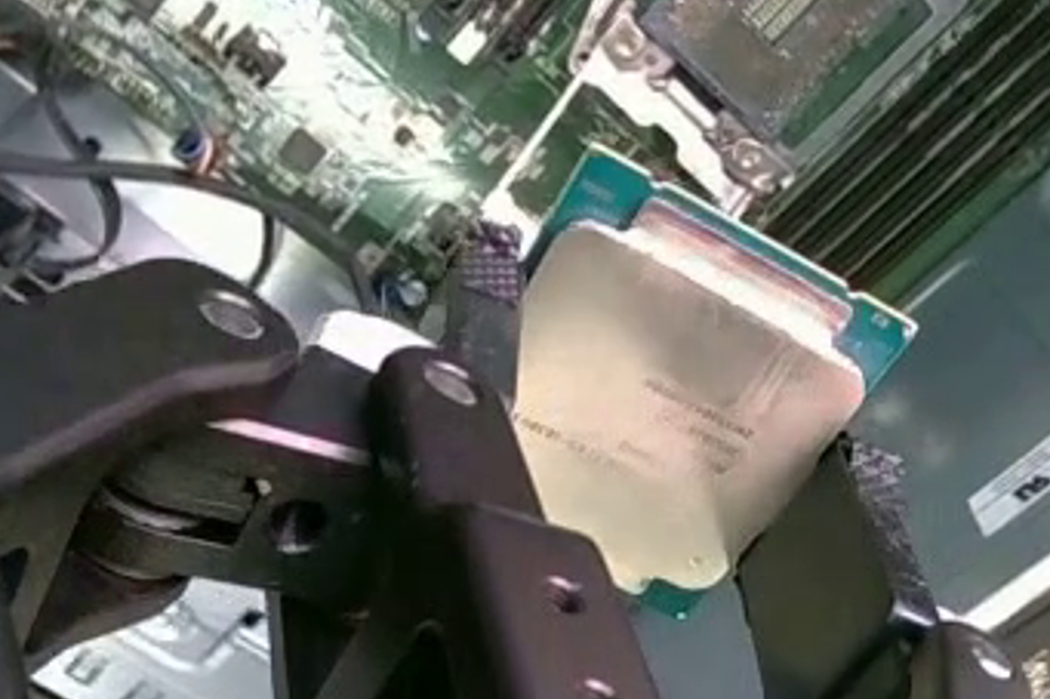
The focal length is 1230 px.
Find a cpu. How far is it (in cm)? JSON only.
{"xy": [675, 395], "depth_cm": 14.6}
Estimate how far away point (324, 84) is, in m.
0.343
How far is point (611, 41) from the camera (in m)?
0.329
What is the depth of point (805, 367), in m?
0.144
